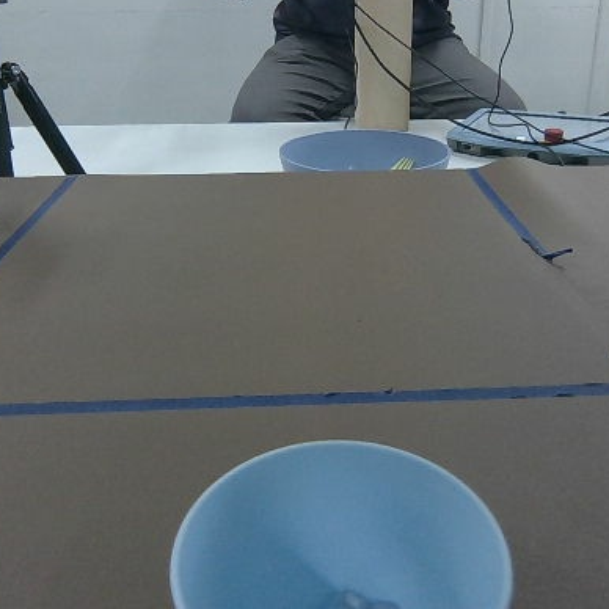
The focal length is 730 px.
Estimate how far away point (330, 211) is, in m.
0.634
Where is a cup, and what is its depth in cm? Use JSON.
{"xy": [341, 532], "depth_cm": 20.6}
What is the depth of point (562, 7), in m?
2.574
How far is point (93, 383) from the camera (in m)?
0.385
